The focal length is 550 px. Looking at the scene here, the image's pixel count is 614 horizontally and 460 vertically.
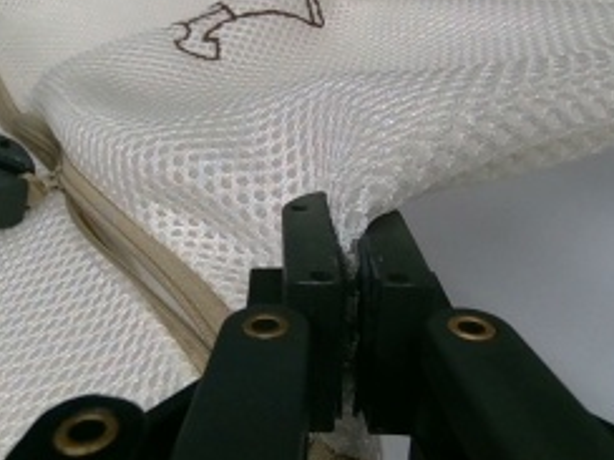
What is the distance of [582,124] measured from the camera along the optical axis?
0.421ft

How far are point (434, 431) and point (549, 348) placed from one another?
0.435 feet

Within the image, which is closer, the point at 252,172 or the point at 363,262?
the point at 363,262

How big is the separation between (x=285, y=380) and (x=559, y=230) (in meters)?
0.176

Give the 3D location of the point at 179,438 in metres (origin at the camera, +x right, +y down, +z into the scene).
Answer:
(-0.013, 0.021, 0.054)

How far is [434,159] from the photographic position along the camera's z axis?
0.383 feet

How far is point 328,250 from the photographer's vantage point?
89 millimetres

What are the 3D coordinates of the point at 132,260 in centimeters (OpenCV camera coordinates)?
(-4.7, 0.8, 14.7)

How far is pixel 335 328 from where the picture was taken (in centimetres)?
8.2

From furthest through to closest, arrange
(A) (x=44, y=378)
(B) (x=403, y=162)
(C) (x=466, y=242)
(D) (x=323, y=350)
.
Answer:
(C) (x=466, y=242)
(A) (x=44, y=378)
(B) (x=403, y=162)
(D) (x=323, y=350)

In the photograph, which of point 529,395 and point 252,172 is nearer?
point 529,395

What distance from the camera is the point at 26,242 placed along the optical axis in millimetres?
169

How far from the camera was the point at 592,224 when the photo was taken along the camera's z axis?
8.15 inches

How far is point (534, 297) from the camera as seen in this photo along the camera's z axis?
197mm

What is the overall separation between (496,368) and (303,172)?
77mm

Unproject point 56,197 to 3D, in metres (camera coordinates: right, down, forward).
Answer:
(-0.080, -0.011, 0.172)

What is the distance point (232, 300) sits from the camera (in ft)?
0.386

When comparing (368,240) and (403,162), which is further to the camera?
(403,162)

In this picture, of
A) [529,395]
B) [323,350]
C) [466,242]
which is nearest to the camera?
[529,395]

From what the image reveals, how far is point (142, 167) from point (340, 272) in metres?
0.084

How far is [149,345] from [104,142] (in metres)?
0.065

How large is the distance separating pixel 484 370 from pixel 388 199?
0.052 metres

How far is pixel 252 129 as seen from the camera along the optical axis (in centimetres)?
14.9
